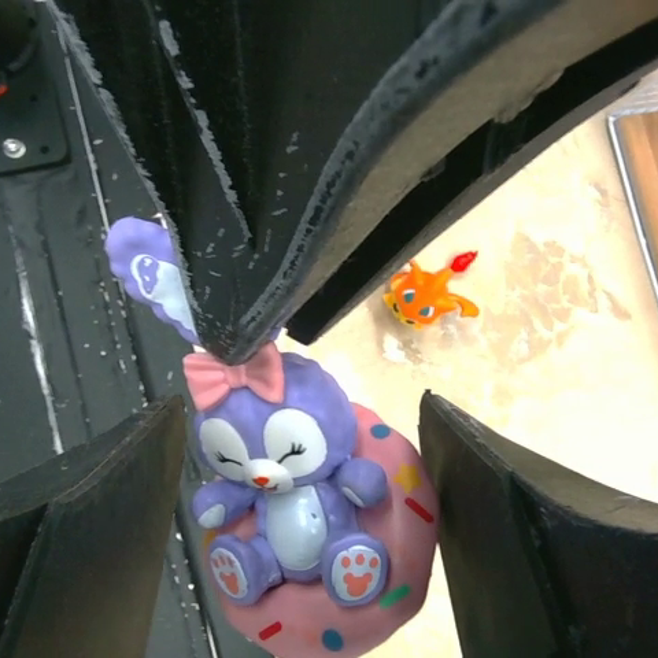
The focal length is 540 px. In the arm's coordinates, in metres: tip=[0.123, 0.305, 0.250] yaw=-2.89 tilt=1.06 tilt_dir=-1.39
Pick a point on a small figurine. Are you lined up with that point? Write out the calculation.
Small figurine: pixel (317, 510)
Spot straight below the gripper: (300, 402)
Error right in the image ≈ 0.000 m
Error up in the image ≈ -0.025 m
Image right, in the arm's axes = (cos(yaw), sin(yaw)) = (cos(-2.89), sin(-2.89)) = (-0.969, -0.249)
Image up, in the arm's axes = (-sin(yaw), cos(yaw)) = (0.249, -0.969)
Move = error right · image right + error up · image up = 0.000 · (-0.969, -0.249) + (-0.025) · (0.249, -0.969) = (-0.006, 0.024) m
New position = tip + move = (0.123, 0.305) + (-0.006, 0.024) = (0.117, 0.329) m
Length of the move = √((-0.006)² + 0.024²) = 0.025 m
Lined up (within 0.02 m)? 0.025 ≥ 0.02, so no
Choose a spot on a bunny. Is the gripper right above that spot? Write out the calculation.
Bunny: pixel (274, 424)
Spot straight below the gripper: (300, 402)
Error right in the image ≈ -0.010 m
Error up in the image ≈ -0.007 m
Image right, in the arm's axes = (cos(yaw), sin(yaw)) = (cos(-2.89), sin(-2.89)) = (-0.969, -0.249)
Image up, in the arm's axes = (-sin(yaw), cos(yaw)) = (0.249, -0.969)
Move = error right · image right + error up · image up = -0.010 · (-0.969, -0.249) + (-0.007) · (0.249, -0.969) = (0.008, 0.009) m
New position = tip + move = (0.123, 0.305) + (0.008, 0.009) = (0.131, 0.314) m
Length of the move = √(0.008² + 0.009²) = 0.012 m
Lined up (within 0.02 m)? 0.012 < 0.02, so yes
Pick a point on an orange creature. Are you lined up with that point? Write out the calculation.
Orange creature: pixel (418, 298)
Spot straight below the gripper: (300, 402)
Error right in the image ≈ 0.098 m
Error up in the image ≈ 0.078 m
Image right, in the arm's axes = (cos(yaw), sin(yaw)) = (cos(-2.89), sin(-2.89)) = (-0.969, -0.249)
Image up, in the arm's axes = (-sin(yaw), cos(yaw)) = (0.249, -0.969)
Move = error right · image right + error up · image up = 0.098 · (-0.969, -0.249) + 0.078 · (0.249, -0.969) = (-0.076, -0.100) m
New position = tip + move = (0.123, 0.305) + (-0.076, -0.100) = (0.047, 0.205) m
Length of the move = √((-0.076)² + (-0.100)²) = 0.126 m
Lined up (within 0.02 m)? 0.126 ≥ 0.02, so no
